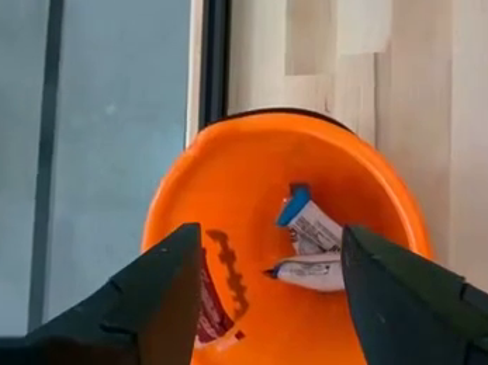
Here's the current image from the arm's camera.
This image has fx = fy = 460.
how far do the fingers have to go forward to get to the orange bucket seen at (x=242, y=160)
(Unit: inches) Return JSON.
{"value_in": 7.4}
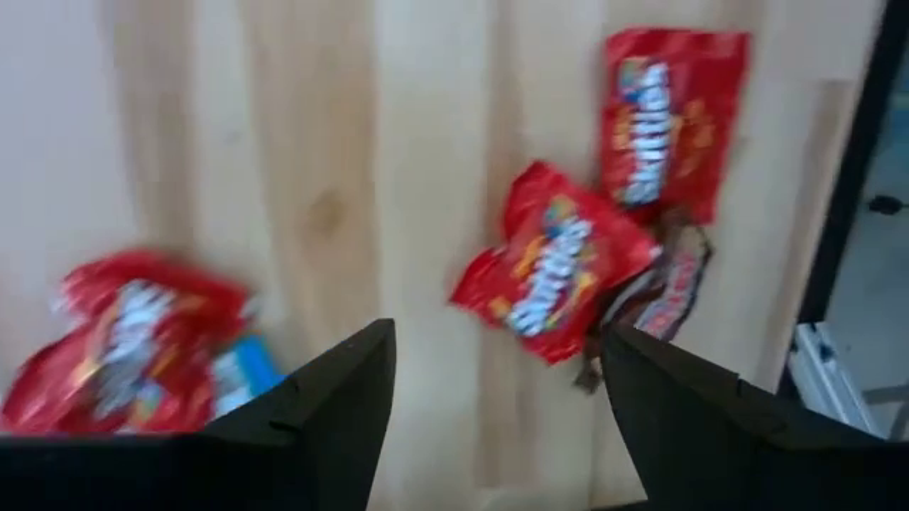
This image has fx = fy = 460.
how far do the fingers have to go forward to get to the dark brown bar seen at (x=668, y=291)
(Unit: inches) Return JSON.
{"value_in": 3.2}
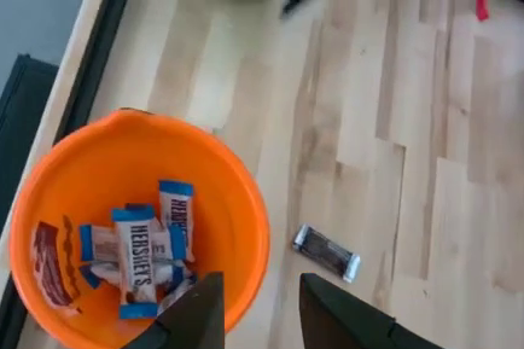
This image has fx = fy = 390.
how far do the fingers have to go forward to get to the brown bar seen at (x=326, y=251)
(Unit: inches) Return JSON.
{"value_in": 11.4}
